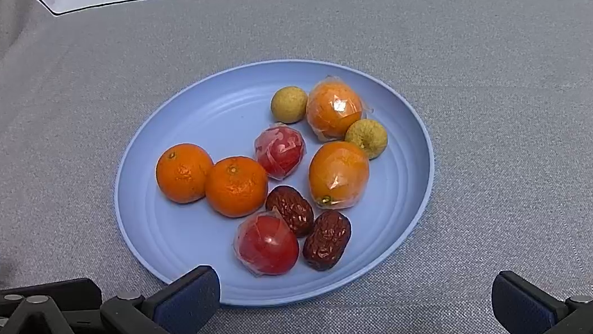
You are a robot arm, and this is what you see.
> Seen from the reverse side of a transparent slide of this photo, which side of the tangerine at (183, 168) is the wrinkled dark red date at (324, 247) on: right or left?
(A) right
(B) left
B
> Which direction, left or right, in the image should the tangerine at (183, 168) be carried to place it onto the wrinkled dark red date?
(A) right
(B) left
A
